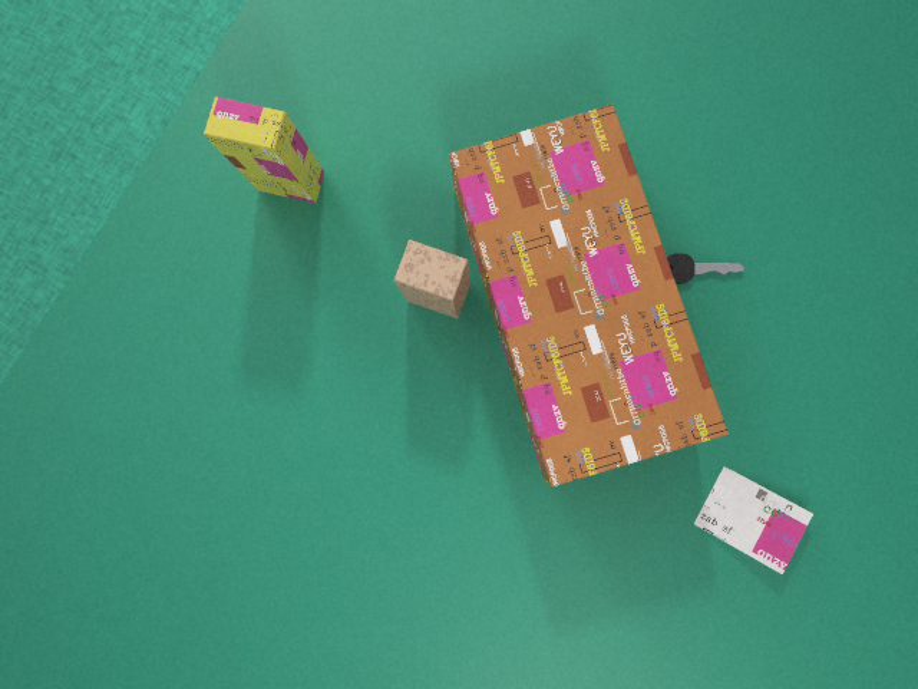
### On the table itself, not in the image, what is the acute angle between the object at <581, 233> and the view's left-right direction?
74°

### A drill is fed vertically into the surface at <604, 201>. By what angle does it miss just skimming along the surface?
90°

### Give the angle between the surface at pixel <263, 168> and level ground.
90°

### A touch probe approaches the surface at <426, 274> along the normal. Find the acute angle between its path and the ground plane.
90°

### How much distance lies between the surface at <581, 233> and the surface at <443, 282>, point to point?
4 inches

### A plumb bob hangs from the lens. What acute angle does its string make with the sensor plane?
82°

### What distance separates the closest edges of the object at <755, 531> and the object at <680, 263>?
5 inches

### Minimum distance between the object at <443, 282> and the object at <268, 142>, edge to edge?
4 inches

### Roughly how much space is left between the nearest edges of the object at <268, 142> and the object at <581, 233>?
4 inches

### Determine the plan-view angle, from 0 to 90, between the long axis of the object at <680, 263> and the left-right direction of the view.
2°

